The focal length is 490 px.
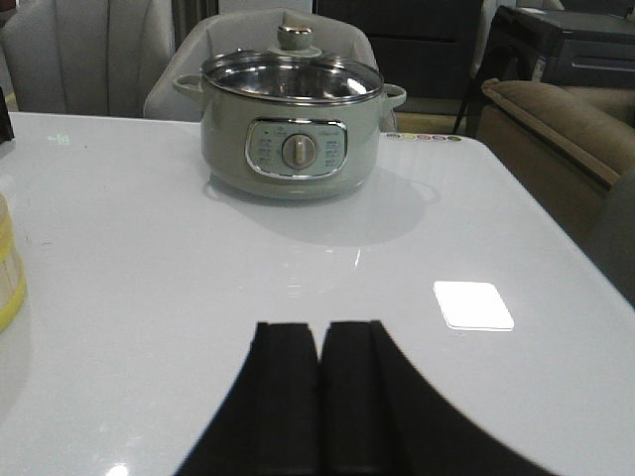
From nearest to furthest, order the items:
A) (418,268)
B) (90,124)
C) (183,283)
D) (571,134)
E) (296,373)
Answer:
(296,373) < (183,283) < (418,268) < (90,124) < (571,134)

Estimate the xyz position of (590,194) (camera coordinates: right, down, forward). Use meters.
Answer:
(0.641, -0.074, 1.143)

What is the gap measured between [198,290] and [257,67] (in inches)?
12.44

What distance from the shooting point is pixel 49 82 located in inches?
55.58

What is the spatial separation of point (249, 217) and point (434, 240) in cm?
22.3

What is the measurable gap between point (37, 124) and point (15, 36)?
72.9 centimetres

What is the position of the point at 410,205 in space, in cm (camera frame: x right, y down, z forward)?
(12.9, -2.8, 65.4)

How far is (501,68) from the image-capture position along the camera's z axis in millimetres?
1976

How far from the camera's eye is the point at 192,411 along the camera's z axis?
0.355 m

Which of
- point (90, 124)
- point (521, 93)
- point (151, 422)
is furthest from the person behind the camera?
point (521, 93)

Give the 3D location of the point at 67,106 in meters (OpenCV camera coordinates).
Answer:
(-0.734, -0.358, 1.469)

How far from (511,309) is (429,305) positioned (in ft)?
0.269

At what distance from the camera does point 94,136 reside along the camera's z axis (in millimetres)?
771

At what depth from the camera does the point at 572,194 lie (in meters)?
1.205

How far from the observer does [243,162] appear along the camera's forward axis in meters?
0.585

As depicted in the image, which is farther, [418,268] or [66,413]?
[418,268]

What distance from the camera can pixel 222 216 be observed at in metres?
0.590

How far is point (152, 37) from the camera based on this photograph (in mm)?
1324

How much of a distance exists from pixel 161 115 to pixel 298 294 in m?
0.576

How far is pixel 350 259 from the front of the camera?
1.742ft

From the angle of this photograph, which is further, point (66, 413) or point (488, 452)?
point (66, 413)

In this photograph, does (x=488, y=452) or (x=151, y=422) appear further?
(x=151, y=422)

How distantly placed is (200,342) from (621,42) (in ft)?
5.946
